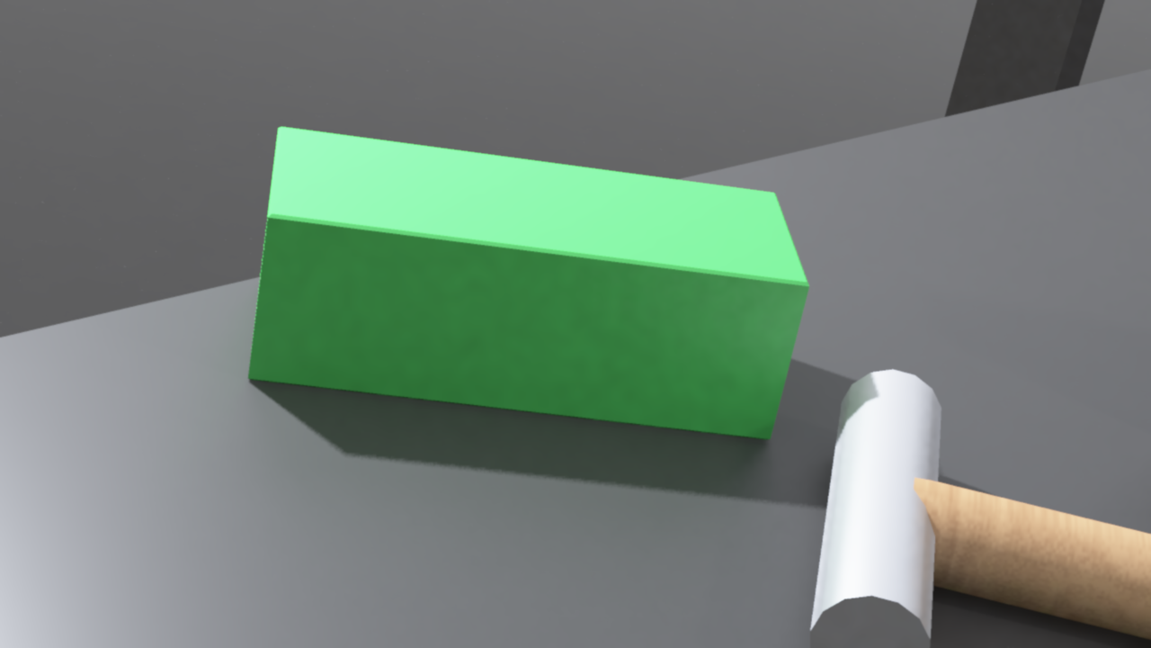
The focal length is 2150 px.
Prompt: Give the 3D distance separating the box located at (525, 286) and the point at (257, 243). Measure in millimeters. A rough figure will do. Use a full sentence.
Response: A straight line from the box located at (525, 286) to the point at (257, 243) would be 1719 mm long.

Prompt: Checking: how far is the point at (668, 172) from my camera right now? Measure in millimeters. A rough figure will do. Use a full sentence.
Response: The picture puts the point at (668, 172) at a depth of 2596 mm.

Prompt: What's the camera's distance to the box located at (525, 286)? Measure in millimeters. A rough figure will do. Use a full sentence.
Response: From the lens, the box located at (525, 286) is about 550 mm away.

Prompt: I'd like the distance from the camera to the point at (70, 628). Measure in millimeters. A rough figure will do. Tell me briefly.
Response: The point at (70, 628) is at a depth of 455 mm.

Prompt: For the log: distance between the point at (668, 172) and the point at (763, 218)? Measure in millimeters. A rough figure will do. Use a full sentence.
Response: Measured point to point, the point at (668, 172) and the point at (763, 218) are 2015 mm apart.

